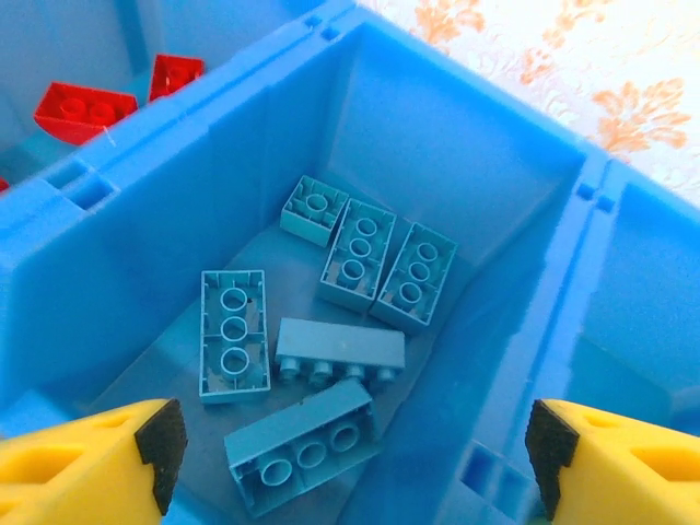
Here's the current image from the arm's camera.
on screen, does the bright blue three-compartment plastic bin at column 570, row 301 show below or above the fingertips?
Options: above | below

above

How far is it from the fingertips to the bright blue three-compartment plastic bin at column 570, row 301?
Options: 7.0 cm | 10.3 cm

10.3 cm

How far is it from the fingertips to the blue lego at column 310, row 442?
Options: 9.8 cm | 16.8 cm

9.8 cm

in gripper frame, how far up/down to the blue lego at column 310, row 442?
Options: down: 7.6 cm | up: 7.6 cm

down: 7.6 cm

